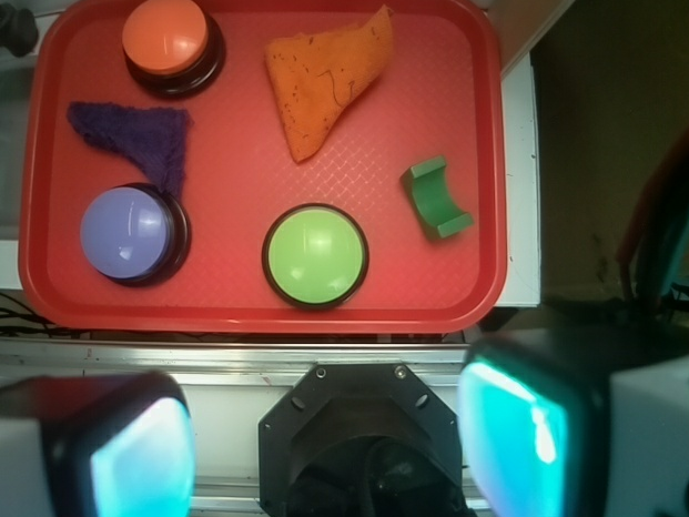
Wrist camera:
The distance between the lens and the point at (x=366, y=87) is 11.4 in.
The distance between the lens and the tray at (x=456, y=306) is 11.9 in.
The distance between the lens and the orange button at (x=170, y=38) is 10.8 in.
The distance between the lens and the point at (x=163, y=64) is 10.9 in.
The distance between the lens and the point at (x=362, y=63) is 10.9 in.
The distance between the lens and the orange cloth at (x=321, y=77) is 11.2 in.
